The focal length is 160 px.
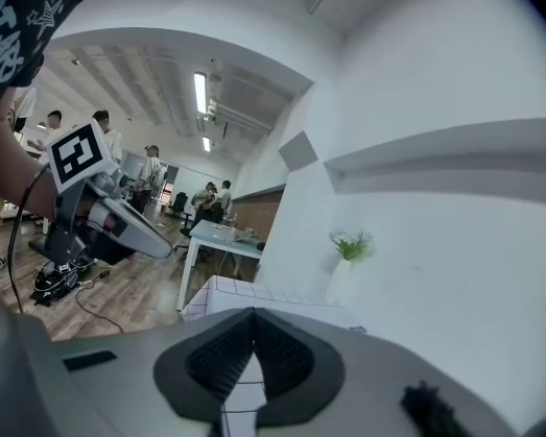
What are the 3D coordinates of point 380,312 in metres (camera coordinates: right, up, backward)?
(0.387, -0.321, -0.451)

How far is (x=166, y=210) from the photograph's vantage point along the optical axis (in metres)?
4.57

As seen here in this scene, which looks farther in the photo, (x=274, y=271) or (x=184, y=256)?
(x=184, y=256)

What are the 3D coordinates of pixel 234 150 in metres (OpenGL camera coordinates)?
(-1.224, 2.236, -4.853)

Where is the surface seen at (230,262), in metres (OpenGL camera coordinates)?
(-0.767, -0.794, -2.702)

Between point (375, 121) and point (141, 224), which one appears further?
point (375, 121)

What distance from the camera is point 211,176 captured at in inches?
192.30

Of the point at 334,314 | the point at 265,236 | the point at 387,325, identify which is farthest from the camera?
the point at 265,236

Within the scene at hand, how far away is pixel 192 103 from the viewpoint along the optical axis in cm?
284.2

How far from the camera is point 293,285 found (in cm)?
94.8

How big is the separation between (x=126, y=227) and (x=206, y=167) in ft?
17.60

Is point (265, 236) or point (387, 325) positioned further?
point (265, 236)

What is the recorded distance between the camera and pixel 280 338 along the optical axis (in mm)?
75

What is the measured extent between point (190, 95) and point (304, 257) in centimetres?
373.1

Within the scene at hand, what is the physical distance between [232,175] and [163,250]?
205.69 inches

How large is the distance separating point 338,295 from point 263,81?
275.4 cm

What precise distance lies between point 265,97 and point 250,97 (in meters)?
0.31

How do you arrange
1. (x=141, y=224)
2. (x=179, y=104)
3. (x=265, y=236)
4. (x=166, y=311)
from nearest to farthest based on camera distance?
(x=141, y=224)
(x=166, y=311)
(x=265, y=236)
(x=179, y=104)

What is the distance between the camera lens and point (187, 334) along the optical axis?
0.193ft

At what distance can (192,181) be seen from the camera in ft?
15.54

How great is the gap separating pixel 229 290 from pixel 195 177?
16.814 feet

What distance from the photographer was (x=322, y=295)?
72.9 centimetres

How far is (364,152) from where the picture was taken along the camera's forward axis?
67.1cm
